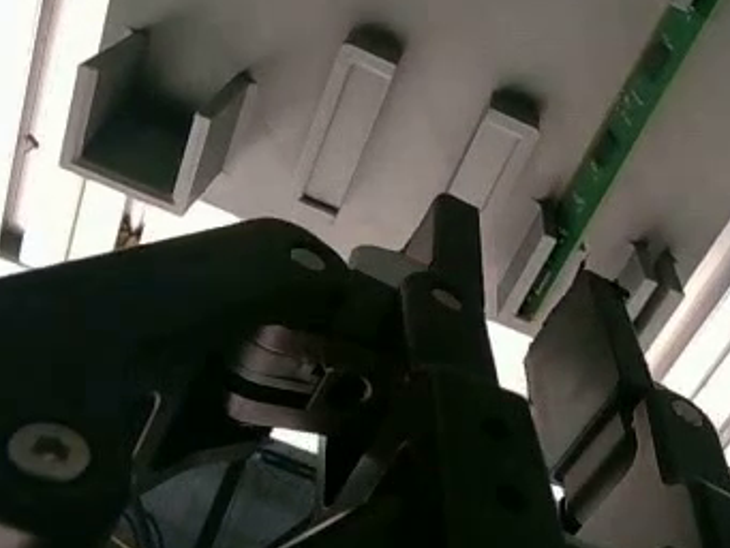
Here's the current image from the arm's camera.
Of the spot at x=80, y=223 and the spot at x=99, y=516, the one nearer the lens is the spot at x=99, y=516.
The distance between the lens and the spot at x=223, y=69 is 276 mm.
The depth of the spot at x=163, y=105 is 283 mm.
The spot at x=168, y=322 is at a depth of 93 mm.
Between the spot at x=429, y=472 and the spot at x=587, y=108, the one that comes first in depth is the spot at x=429, y=472.
